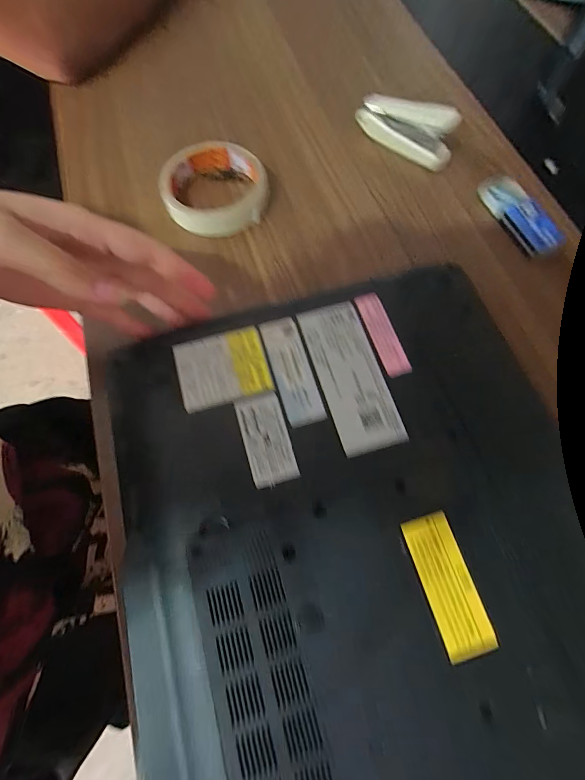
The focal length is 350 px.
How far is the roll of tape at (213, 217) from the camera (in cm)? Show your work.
Opposite edges: (158, 189), (269, 189)
Physical size ≈ 9.8 cm
Apparent size = 269 - 158 = 111 px
Distance from the camera = focal length × physical size / apparent size = 350 × 9.8 / 111 = 30.9 cm
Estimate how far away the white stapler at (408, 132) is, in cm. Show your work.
Opposite edges: (355, 119), (447, 146)
Physical size ≈ 8.8 cm
Apparent size = √((447 - 355)² + (146 - 119)²) = 96 px
Distance from the camera = focal length × physical size / apparent size = 350 × 8.8 / 96 = 32.1 cm
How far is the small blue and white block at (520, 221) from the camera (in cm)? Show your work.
Opposite edges: (487, 180), (553, 252)
Physical size ≈ 8.5 cm
Apparent size = √((553 - 487)² + (252 - 180)²) = 98 px
Distance from the camera = focal length × physical size / apparent size = 350 × 8.5 / 98 = 30.4 cm
